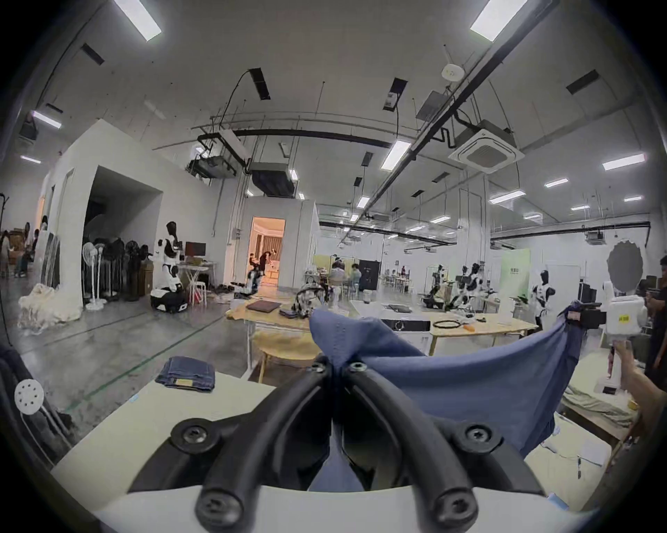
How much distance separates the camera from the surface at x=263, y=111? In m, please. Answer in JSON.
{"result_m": 4.27}

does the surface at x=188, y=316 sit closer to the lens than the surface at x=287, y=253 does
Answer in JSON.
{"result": true}

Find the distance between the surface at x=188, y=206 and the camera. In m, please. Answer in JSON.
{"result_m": 4.19}

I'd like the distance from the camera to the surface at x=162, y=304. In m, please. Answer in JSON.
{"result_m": 2.45}

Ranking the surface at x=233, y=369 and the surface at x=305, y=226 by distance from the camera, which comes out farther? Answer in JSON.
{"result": "surface at x=305, y=226"}

